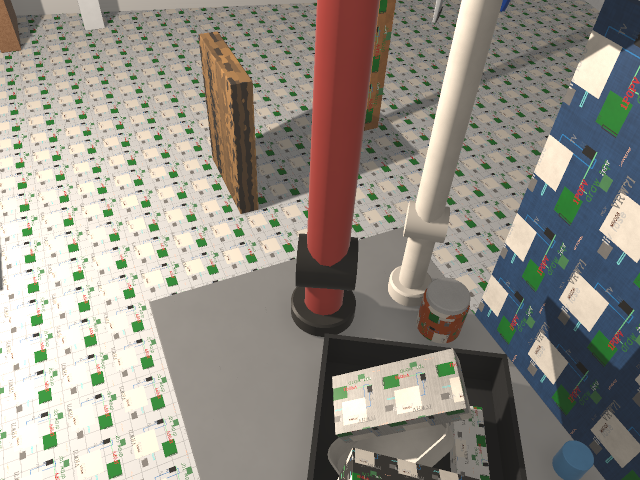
Quick one: the jar seen at (443, 310) nearer the lens than the cylinder seen at (573, 460)?
A. No B. Yes
A.
Please determine whether the box seen at (400, 397) is closer to the camera than the spot at (544, 393).
A. No B. Yes
B.
Estimate the real-world distance between the cylinder seen at (573, 460) and the jar seen at (443, 310).
A. 11.4 in B. 24.7 in C. 5.2 in
A.
From where this photo was taken, how far away is the spot at (179, 30)?
A. 135.5 in B. 199.2 in C. 92.2 in
A.
How far off is the spot at (62, 355) from whoever took this picture?
A. 129.4 in B. 68.8 in
B.
